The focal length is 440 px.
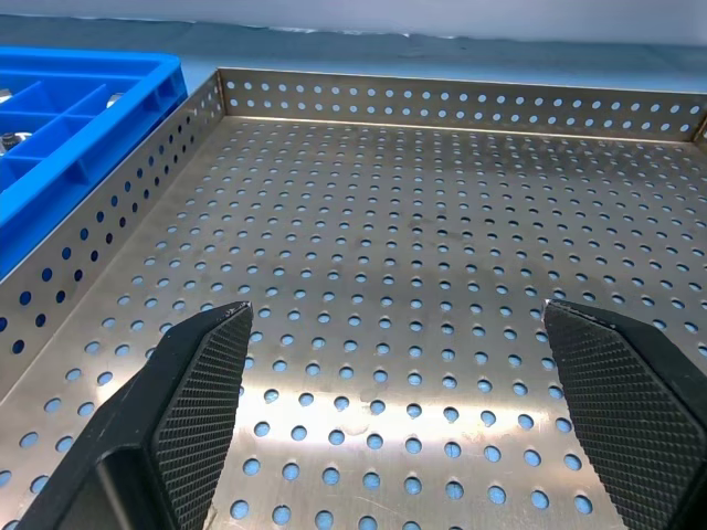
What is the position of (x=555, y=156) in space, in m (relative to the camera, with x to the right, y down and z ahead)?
(0.183, -0.095, 0.381)

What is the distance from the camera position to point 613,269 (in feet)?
0.889

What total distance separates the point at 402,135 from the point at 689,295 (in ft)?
0.833

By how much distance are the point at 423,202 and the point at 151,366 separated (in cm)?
27.6

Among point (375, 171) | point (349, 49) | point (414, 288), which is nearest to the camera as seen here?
point (414, 288)

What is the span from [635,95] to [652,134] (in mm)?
45

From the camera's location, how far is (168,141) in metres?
0.330

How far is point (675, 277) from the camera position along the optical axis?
26.7 centimetres

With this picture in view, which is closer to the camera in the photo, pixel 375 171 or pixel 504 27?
pixel 375 171

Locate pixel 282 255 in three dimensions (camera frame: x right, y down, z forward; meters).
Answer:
(-0.041, -0.006, 0.281)

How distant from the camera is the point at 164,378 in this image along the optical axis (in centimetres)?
6.6

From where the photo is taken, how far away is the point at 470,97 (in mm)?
400

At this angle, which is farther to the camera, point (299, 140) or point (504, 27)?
point (504, 27)

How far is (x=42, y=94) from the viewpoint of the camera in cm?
38.8

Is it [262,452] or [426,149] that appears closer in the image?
[262,452]

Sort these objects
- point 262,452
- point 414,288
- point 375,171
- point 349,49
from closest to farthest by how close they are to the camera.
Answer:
point 262,452 < point 414,288 < point 375,171 < point 349,49

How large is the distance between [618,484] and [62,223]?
256 millimetres

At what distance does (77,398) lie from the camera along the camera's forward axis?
202mm

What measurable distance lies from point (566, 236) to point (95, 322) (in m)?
0.296

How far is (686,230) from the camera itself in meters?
0.303

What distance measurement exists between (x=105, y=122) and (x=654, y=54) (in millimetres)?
773

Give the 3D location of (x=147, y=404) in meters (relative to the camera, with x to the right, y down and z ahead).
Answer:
(-0.028, 0.020, 0.061)

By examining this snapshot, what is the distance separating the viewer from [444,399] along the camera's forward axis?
0.201 metres
